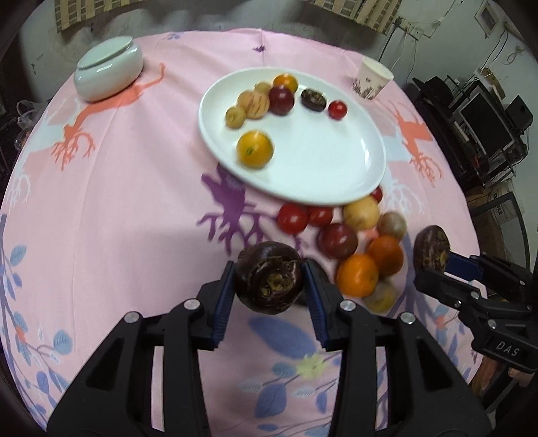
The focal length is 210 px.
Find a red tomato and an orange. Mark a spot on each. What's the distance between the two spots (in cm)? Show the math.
Red tomato: at (292, 219), depth: about 19.5 cm
Orange: at (358, 275), depth: about 17.4 cm
Offset in the image plane: about 8.0 cm
Depth offset = 19.5 - 17.4 = 2.1 cm
Total distance = sqrt(offset in the image plane^2 + depth offset^2) = sqrt(8.0^2 + 2.1^2) = 8.3 cm
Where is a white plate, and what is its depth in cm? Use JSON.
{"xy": [302, 161], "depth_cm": 24.5}
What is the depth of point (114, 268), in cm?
15.5
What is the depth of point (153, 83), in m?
0.257
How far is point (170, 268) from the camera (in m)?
0.172
